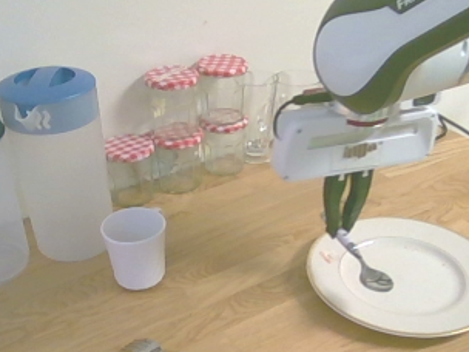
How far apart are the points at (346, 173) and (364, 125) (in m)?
0.072
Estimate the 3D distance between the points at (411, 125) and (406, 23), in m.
0.264
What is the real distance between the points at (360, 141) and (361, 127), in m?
0.027
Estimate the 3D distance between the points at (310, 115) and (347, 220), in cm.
16.8
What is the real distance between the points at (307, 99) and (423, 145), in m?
0.167
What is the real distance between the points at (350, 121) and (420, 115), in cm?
8.4
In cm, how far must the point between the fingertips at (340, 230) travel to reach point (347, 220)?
2.2
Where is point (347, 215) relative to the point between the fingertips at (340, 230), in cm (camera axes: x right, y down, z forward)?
0.7, -1.9, -1.8
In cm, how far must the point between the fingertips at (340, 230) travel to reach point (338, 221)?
2.8
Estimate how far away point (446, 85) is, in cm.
54.3
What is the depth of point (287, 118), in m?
0.657
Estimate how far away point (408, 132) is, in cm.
70.8
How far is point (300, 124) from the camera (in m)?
0.651
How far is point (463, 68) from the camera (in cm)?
53.2
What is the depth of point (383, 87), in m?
0.492
